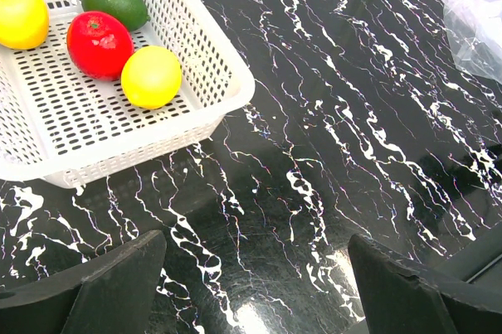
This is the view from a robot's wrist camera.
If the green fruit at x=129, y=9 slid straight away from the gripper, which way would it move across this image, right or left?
left
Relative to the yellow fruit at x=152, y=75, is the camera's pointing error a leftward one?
no
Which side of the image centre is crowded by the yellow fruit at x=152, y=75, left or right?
left
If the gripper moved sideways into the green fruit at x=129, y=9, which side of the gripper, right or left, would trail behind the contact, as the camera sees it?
right
